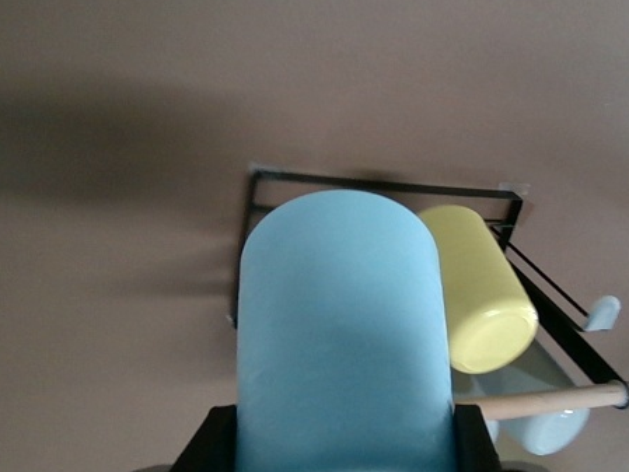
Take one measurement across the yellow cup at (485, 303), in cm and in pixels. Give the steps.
Actual size ≈ 9.9 cm
Opposite edges: (465, 207), (500, 368)
Apparent size = √((500 - 465)² + (368 - 207)²) = 165 px
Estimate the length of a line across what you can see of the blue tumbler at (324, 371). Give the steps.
Actual size ≈ 5.7 cm
Opposite edges: (238, 371), (448, 371)
Apparent size = 448 - 238 = 210 px
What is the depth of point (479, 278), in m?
0.296
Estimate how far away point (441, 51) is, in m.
0.386
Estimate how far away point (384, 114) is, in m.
0.393
